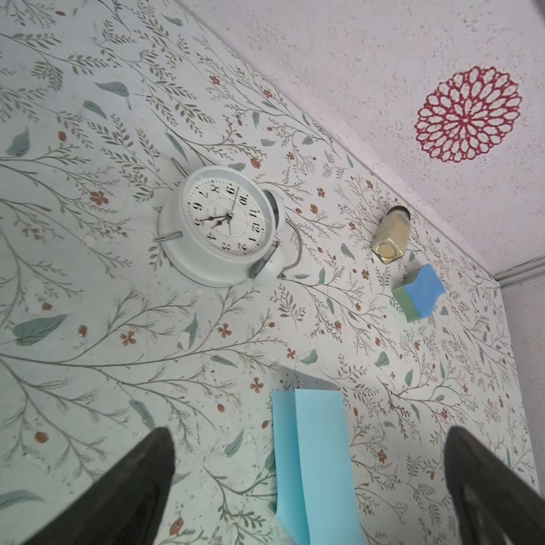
Relative to the white clock, which way, right or left in the camera view, is the gripper's sideways misalignment?
right

I want to add a text label beside the white clock on its side facing the gripper. Should it go to the left or right of the white clock?
right

